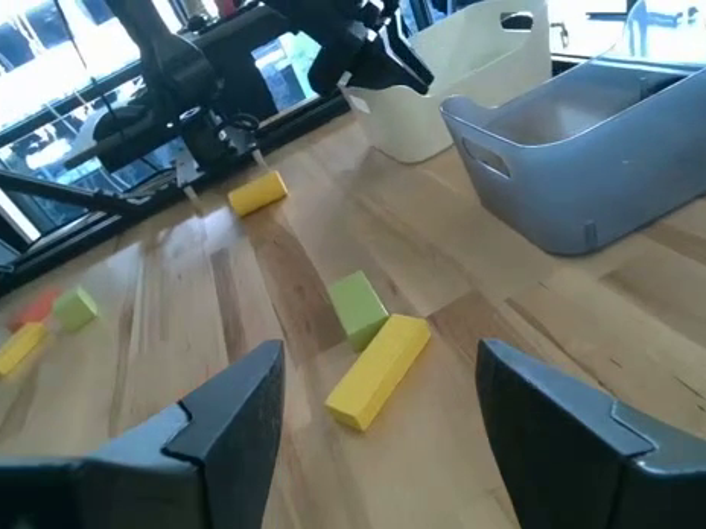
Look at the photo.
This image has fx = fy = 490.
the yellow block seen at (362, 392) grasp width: 2.6 cm
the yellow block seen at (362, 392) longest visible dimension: 7.6 cm
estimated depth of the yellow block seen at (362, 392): 26.7 cm
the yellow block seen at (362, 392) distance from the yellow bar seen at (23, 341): 42.0 cm
